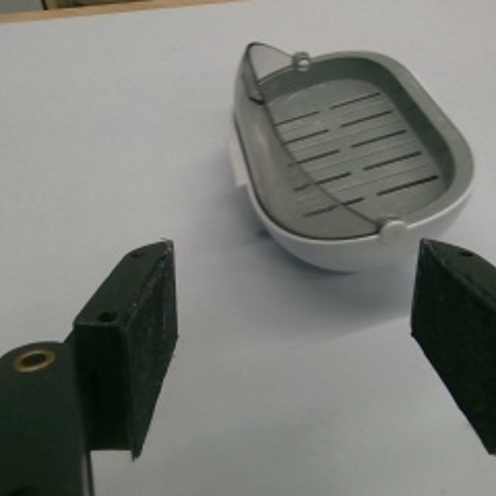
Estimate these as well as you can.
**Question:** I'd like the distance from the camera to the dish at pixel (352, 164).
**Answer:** It's roughly 0.197 m from the lens.

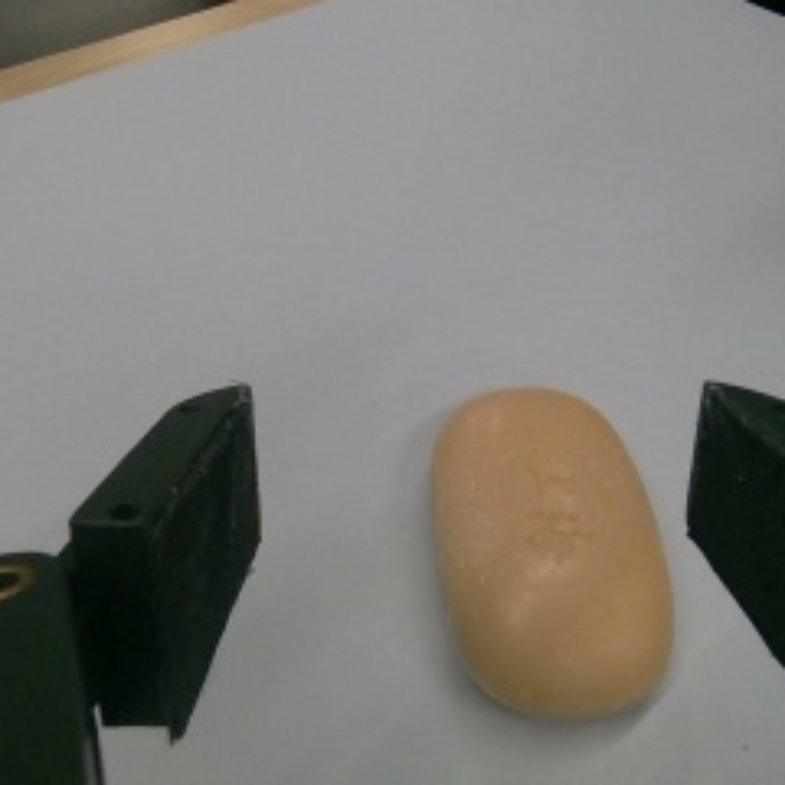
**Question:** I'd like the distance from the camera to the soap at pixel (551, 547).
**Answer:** It's roughly 0.170 m from the lens.

